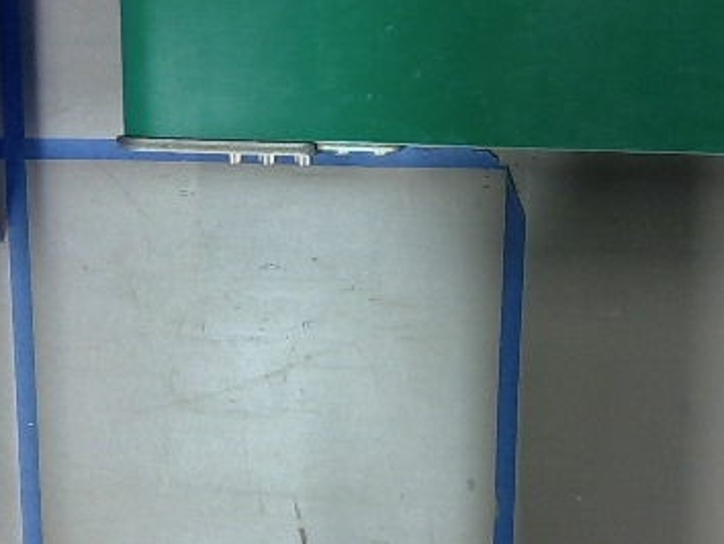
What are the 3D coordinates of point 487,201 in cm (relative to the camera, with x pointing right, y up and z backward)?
(6.0, 3.4, -45.1)

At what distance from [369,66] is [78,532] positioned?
0.959 feet

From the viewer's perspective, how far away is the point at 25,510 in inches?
20.02

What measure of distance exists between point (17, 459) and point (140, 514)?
0.068m

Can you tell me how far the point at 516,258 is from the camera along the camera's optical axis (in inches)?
17.92

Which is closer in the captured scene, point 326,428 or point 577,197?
point 577,197

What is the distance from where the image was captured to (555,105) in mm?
369

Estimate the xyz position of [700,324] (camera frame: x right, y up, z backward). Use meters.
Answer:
(0.165, -0.026, -0.451)

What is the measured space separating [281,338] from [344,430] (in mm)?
56

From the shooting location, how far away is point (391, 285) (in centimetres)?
46.4

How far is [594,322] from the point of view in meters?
0.457

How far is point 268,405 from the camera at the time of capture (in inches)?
19.03

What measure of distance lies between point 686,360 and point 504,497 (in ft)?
0.376

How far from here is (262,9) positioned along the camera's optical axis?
37.6cm

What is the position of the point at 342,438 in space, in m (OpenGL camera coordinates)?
(-0.009, -0.084, -0.482)

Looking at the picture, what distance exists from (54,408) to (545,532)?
0.838 ft

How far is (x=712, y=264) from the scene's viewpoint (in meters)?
0.445

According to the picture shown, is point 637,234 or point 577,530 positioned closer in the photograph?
point 637,234

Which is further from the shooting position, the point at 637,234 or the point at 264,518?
the point at 264,518

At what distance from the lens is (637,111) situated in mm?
366

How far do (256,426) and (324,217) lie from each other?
0.367ft
